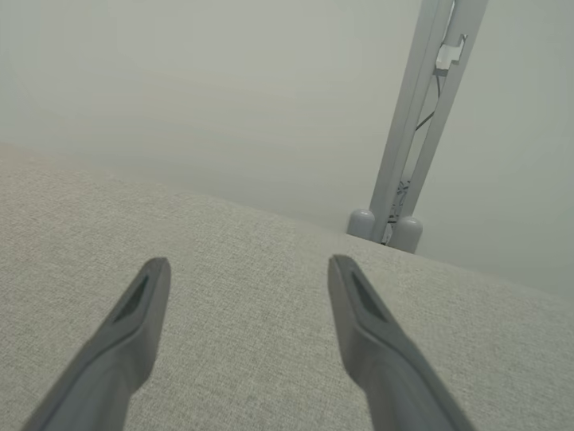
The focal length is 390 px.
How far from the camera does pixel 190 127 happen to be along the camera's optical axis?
684mm

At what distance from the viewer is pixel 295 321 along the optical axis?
0.253 meters

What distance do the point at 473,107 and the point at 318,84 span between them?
0.206 meters

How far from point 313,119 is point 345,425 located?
1.589ft

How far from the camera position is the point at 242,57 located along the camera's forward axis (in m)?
0.597

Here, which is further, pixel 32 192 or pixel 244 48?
pixel 244 48

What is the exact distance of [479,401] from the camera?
223 mm

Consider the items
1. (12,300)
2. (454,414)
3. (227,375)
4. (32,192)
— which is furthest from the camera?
(32,192)

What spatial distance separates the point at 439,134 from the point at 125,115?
535 millimetres

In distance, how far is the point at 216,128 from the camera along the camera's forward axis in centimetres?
67.0

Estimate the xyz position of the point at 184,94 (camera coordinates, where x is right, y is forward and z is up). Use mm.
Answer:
(-174, 657, 203)

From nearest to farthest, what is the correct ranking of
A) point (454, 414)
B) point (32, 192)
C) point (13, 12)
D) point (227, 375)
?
1. point (454, 414)
2. point (227, 375)
3. point (32, 192)
4. point (13, 12)

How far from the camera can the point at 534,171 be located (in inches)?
21.96

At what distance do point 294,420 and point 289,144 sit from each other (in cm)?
49.7

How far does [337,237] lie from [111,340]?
31.3 centimetres

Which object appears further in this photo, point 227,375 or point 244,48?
point 244,48

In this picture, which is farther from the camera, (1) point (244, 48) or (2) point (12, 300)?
(1) point (244, 48)

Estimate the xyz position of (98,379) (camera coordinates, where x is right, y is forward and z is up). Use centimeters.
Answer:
(-3.3, 6.5, -2.9)

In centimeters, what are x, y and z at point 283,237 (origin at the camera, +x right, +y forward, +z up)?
(-0.5, 35.3, -2.0)

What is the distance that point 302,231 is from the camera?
376 millimetres

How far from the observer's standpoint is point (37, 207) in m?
0.333

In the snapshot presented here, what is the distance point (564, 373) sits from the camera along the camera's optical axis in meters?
0.254

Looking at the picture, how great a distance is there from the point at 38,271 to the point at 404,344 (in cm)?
26.9
